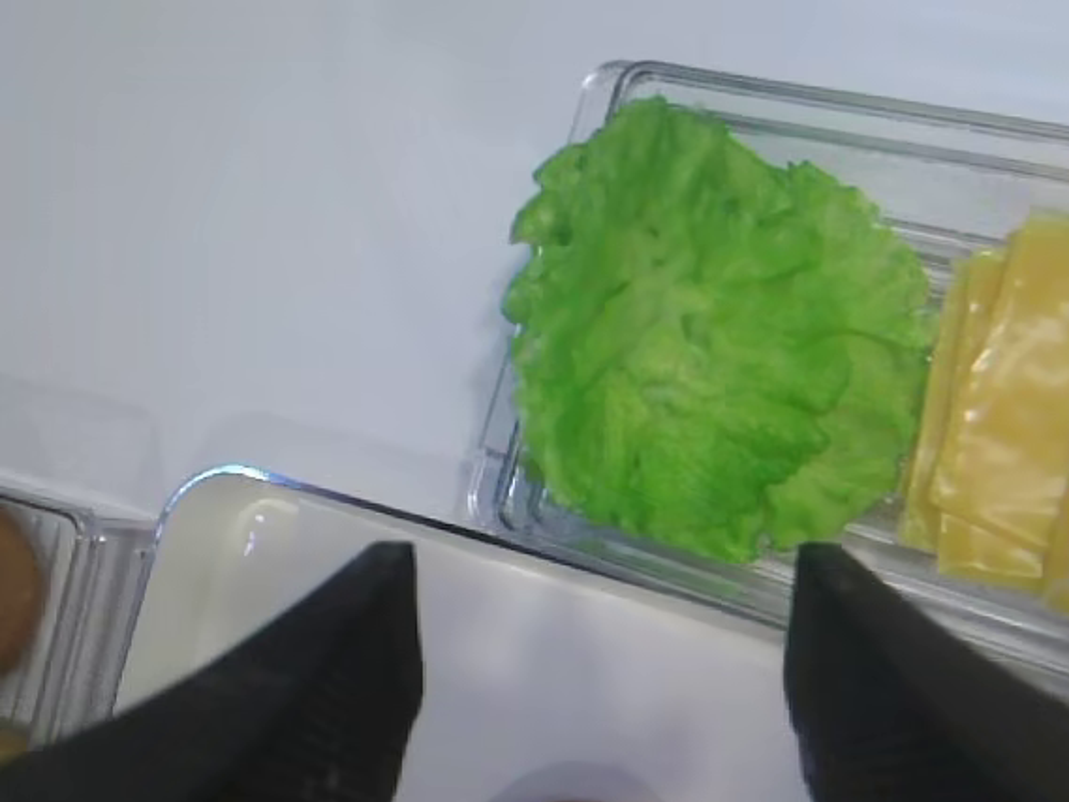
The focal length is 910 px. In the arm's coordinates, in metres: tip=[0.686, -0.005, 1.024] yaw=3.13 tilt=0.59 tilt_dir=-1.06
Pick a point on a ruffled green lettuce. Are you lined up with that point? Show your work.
Ruffled green lettuce: pixel (705, 404)
Where the gripper would land: (762, 571)
Offset right in the image ≈ -0.012 m
Offset up in the image ≈ 0.046 m
Image right, in the arm's axes = (cos(yaw), sin(yaw)) = (cos(3.13), sin(3.13)) = (-1.000, 0.012)
Image up, in the arm's axes = (-sin(yaw), cos(yaw)) = (-0.012, -1.000)
Move = offset right · image right + offset up · image up = -0.012 · (-1.000, 0.012) + 0.046 · (-0.012, -1.000) = (0.011, -0.046) m
New position = tip + move = (0.686, -0.005) + (0.011, -0.046) = (0.697, -0.051) m
Length of the move = √(0.011² + (-0.046)²) = 0.047 m
Lined up (within 0.02 m)? 0.047 ≥ 0.02, so no
